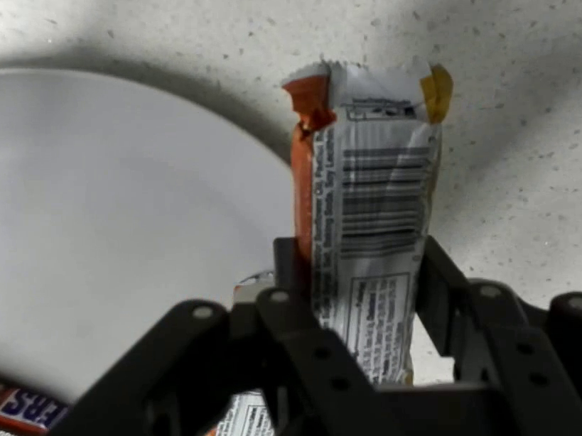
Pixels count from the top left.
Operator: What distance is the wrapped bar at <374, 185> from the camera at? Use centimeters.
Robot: 13.9 cm
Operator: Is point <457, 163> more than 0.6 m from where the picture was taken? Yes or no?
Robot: no
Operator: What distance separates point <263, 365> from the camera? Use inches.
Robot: 4.8 in
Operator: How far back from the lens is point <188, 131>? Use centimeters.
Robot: 20.2 cm
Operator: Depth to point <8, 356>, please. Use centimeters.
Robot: 25.5 cm
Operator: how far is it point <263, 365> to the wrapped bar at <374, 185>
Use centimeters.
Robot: 5.5 cm
